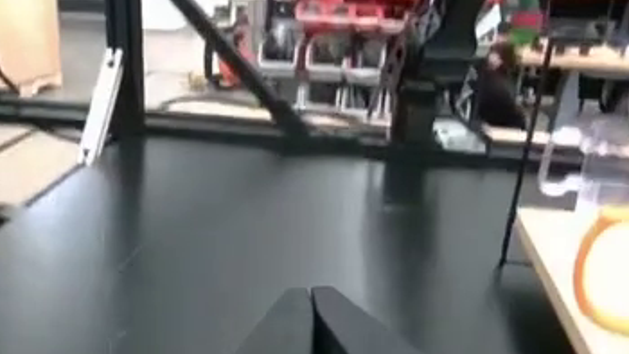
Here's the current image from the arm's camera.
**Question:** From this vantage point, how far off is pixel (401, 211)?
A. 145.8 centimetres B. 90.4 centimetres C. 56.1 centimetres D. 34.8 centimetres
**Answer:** C

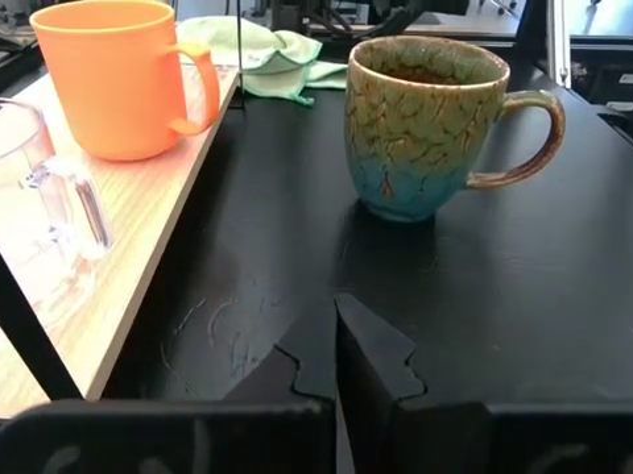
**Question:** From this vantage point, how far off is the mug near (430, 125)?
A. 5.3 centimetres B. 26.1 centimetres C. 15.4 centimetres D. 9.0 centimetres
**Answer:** B

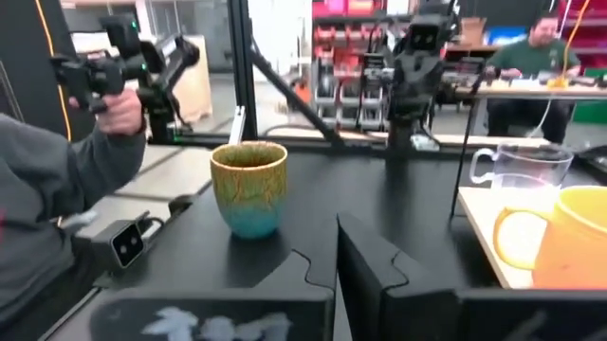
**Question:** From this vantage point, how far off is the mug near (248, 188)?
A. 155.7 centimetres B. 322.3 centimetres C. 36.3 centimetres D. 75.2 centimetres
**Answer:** C

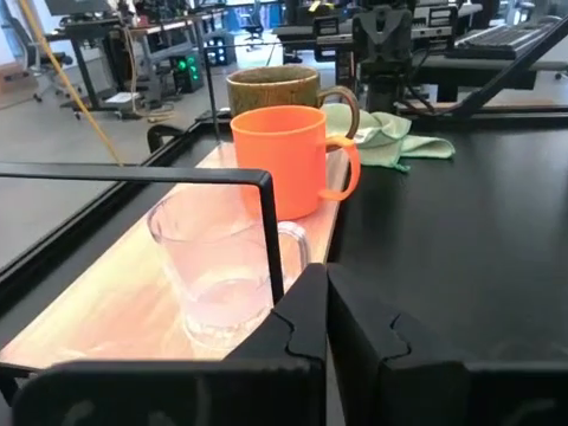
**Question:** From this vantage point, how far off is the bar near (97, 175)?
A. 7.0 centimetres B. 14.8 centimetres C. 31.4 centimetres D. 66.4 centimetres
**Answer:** B

